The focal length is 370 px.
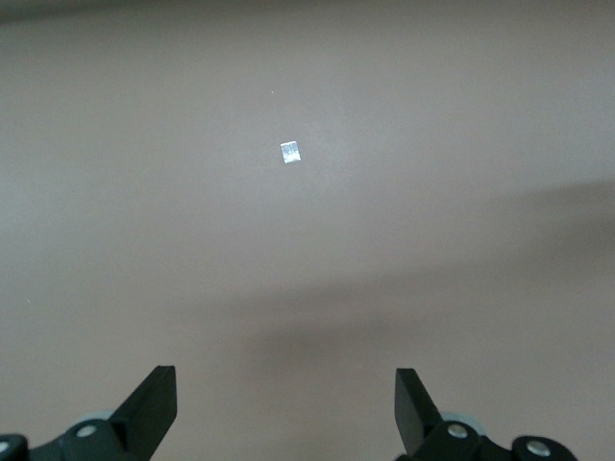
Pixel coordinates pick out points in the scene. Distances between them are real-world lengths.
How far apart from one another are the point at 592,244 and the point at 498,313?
178 mm

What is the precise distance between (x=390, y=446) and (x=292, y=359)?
215 millimetres

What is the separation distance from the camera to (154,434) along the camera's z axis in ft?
0.427

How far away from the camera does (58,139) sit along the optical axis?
1.864 ft

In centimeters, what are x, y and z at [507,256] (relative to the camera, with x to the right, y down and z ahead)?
(30.6, 3.5, 57.3)

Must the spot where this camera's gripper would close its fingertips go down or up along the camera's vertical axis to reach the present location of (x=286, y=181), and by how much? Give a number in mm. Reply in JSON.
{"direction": "up", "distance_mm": 144}

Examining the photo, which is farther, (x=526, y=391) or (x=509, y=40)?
(x=526, y=391)

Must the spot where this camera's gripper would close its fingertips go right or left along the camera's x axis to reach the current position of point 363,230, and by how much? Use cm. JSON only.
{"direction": "right", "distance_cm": 9.2}

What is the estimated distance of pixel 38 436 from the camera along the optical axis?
60.8cm

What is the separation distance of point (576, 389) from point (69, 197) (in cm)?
85.6

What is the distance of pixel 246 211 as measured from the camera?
1.882ft

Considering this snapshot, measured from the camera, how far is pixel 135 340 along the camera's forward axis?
0.594m

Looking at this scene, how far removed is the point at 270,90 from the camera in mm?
557

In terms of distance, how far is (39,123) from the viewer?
566 mm

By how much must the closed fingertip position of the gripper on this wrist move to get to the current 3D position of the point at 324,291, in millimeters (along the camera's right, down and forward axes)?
(32, 26, 418)

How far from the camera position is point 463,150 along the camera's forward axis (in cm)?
56.1

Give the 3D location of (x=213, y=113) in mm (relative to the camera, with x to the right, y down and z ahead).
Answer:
(-146, -183, 561)

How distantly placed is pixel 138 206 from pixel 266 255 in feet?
0.697

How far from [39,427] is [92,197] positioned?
1.285 feet

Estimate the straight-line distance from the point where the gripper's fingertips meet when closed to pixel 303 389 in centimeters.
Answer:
47.1

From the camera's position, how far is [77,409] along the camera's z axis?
60.4 cm

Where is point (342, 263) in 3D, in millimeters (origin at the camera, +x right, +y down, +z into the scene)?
(50, 45, 578)

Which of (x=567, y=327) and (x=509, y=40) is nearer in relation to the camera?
(x=509, y=40)

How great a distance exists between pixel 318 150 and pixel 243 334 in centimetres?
31.1
